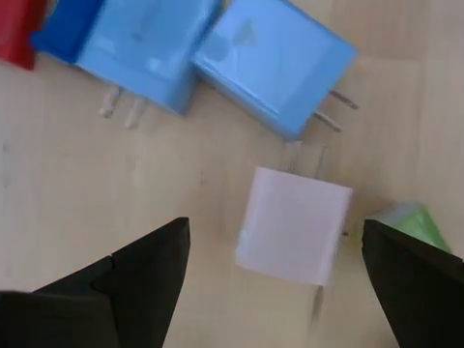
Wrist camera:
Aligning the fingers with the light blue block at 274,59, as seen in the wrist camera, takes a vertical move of 57 mm up.
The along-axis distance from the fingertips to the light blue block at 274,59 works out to 42 mm.
